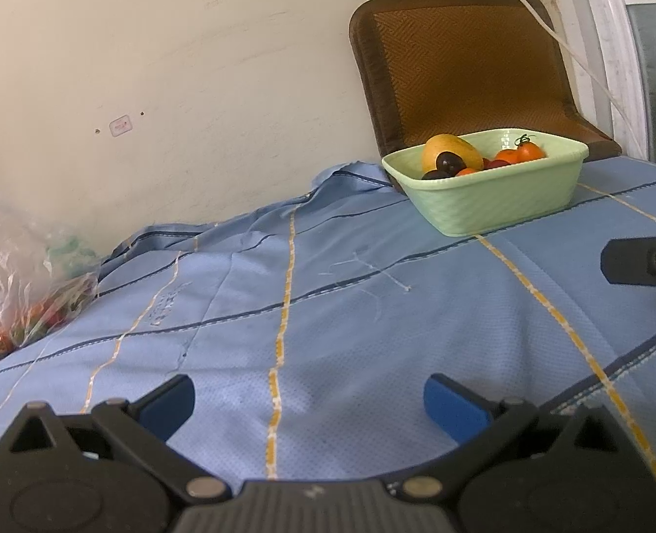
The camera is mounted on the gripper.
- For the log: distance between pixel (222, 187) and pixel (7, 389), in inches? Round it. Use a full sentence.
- Measured in 3D, the distance from pixel (222, 187) to pixel (7, 389) is 15 in.
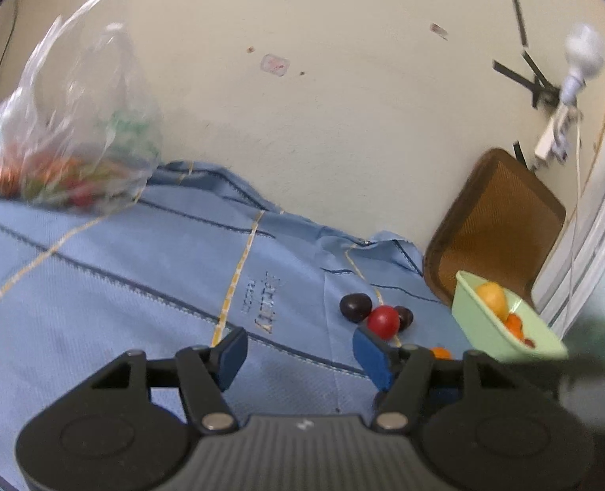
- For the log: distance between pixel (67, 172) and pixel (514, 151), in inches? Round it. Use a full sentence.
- Measured in 3D, the distance from pixel (67, 172) to pixel (514, 151) is 26 in.
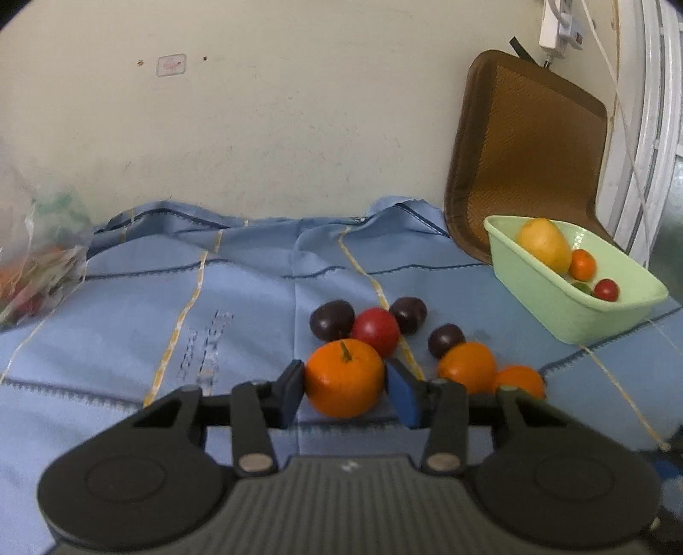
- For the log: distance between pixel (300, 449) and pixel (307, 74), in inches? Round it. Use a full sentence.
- Measured in 3D, the distance from pixel (300, 449) to pixel (307, 74) is 13 in.
